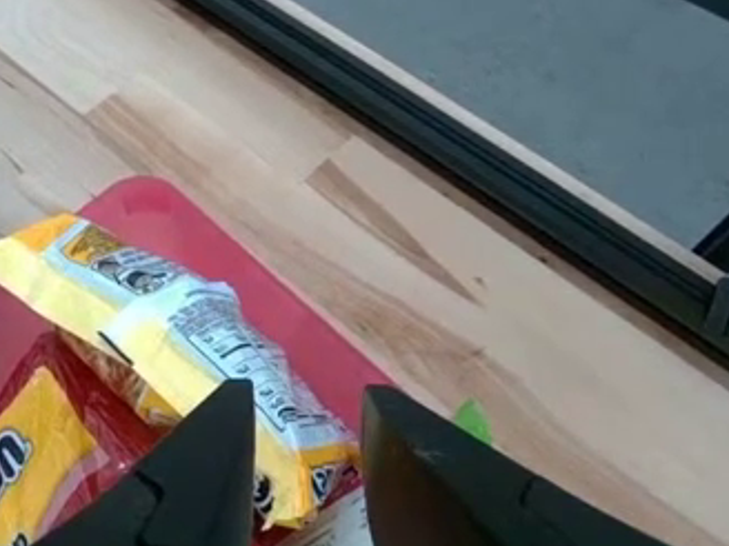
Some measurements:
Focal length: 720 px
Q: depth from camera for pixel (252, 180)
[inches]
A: 14.4 in
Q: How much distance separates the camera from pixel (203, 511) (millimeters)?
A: 64 mm
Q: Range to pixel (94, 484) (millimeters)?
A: 191 mm
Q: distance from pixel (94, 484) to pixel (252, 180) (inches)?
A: 8.1 in
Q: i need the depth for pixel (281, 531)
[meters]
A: 0.194 m
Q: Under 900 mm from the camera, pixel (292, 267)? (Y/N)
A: Y
